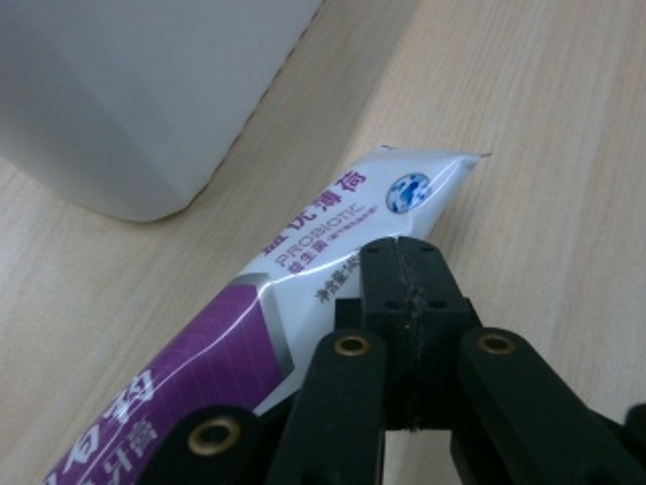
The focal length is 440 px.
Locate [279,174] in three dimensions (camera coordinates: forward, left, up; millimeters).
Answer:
(150, 14, 23)

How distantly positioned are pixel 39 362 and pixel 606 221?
0.575 ft

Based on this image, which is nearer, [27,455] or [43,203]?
[27,455]

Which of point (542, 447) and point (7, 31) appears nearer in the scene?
point (542, 447)

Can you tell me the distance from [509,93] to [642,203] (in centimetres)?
5.6

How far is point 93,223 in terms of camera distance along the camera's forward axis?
6.12 inches

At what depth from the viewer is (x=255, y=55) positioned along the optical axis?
0.147 meters

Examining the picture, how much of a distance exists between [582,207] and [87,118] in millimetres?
136

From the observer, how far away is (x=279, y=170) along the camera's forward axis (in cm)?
15.1

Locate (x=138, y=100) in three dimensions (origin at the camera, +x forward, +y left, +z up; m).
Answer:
(0.110, 0.045, 0.035)

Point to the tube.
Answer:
(338, 217)

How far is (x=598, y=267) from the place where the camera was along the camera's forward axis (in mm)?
119

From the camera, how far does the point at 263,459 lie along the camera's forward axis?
58 mm

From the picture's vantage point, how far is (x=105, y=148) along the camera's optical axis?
0.114m

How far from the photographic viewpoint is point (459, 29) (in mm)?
162

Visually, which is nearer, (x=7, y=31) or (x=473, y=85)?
(x=7, y=31)

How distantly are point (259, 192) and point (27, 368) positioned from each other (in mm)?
87

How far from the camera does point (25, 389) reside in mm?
136
